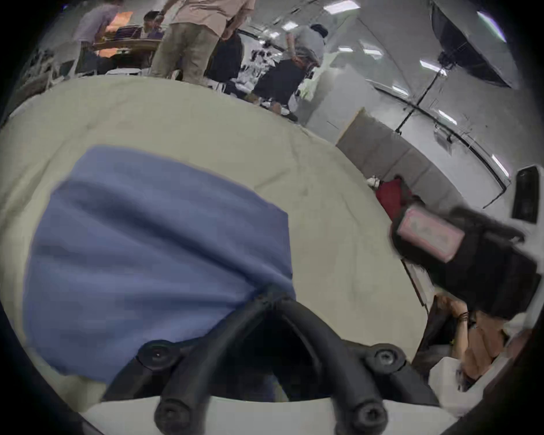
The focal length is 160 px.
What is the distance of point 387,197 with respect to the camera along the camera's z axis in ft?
2.141

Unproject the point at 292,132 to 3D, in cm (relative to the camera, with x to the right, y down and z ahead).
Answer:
(8.7, -36.0, 63.9)

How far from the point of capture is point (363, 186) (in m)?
0.672

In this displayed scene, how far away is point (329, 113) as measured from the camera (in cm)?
261.2

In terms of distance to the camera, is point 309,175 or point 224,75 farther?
point 224,75

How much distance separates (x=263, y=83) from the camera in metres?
1.548

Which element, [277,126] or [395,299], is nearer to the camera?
[395,299]

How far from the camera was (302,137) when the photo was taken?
0.693 meters

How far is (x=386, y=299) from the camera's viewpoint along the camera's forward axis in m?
0.226

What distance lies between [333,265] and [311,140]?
0.701 metres

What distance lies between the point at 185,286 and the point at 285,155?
1.215ft

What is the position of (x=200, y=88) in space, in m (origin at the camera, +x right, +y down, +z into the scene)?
(-0.324, -0.585, 0.554)

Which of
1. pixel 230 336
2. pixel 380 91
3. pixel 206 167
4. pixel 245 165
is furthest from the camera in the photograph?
pixel 380 91

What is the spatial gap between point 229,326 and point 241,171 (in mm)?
222

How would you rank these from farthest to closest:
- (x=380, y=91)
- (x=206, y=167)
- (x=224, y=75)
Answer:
(x=380, y=91), (x=224, y=75), (x=206, y=167)

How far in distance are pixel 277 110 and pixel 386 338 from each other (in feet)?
8.631

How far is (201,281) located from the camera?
112mm

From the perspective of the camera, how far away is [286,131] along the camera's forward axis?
60.1 centimetres

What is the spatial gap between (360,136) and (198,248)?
117.7 cm

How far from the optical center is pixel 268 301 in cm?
8.7

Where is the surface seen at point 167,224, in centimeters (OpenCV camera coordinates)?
(-8.5, 0.5, 11.8)

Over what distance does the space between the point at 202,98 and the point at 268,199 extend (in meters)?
0.492

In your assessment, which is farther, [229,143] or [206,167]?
[229,143]
